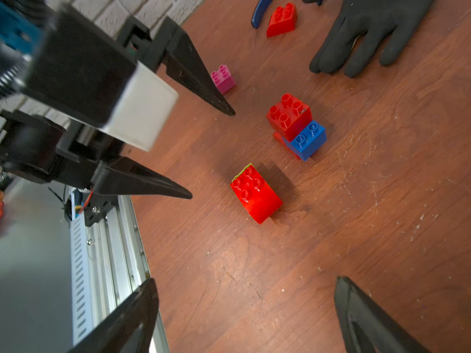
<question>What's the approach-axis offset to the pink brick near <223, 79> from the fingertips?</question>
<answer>0.279 m</answer>
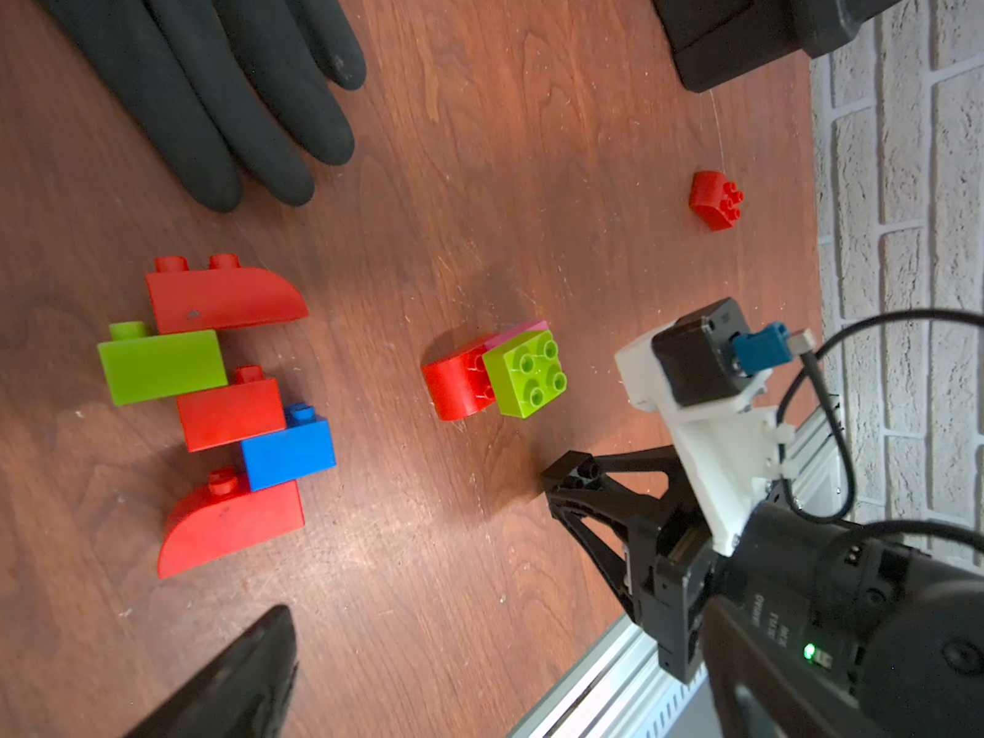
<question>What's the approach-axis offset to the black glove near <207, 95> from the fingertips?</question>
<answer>0.115 m</answer>
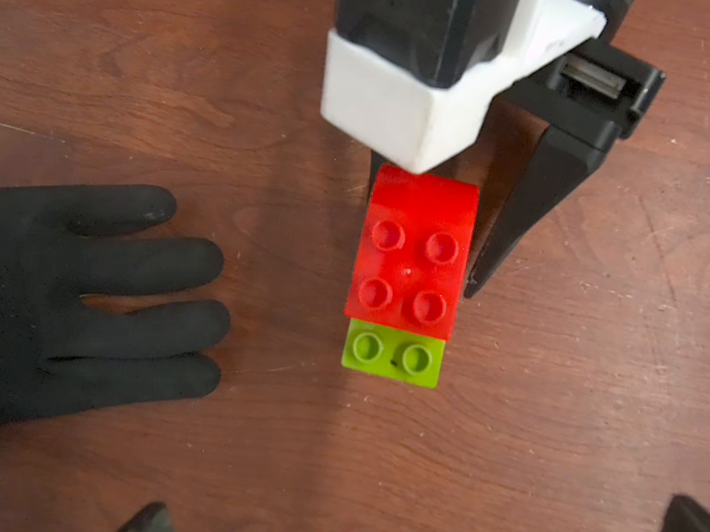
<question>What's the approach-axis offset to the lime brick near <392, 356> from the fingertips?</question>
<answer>0.074 m</answer>
